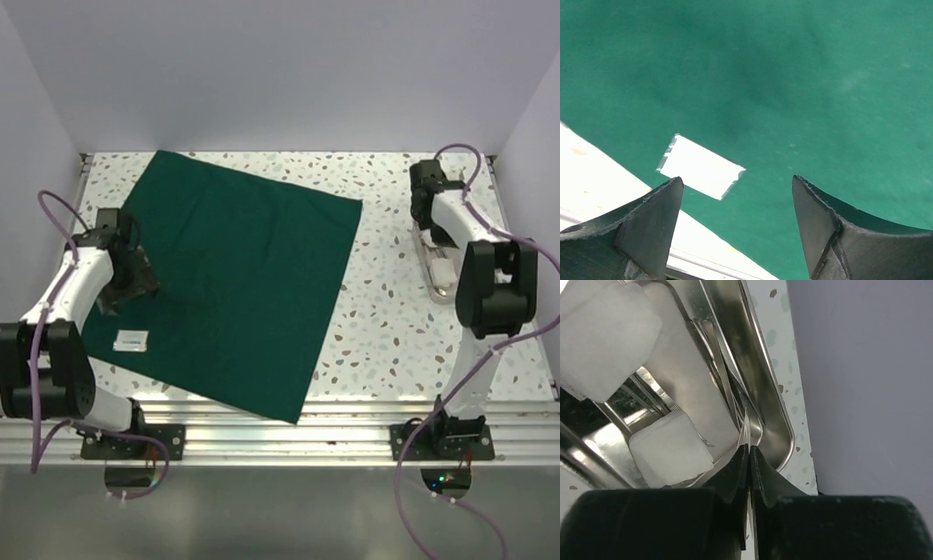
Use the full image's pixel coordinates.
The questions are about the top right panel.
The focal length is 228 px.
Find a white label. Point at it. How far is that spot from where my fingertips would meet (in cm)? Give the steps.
Where the fingertips would meet: at (737, 179), depth ~ 14.8 cm
White label: at (700, 168), depth ~ 22.3 cm
Forward = object depth - fingertip depth = 22.3 - 14.8 = 7.5 cm
Right of the fingertips ~ -4.0 cm
Down from the fingertips ~ 0.1 cm
Distance = sqrt(forward**2 + right**2 + down**2) = sqrt(7.5**2 + (-4.0)**2 + 0.1**2) = 8.5 cm
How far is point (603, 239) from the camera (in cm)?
6.6
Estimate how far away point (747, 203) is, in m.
0.25
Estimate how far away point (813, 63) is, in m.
0.17
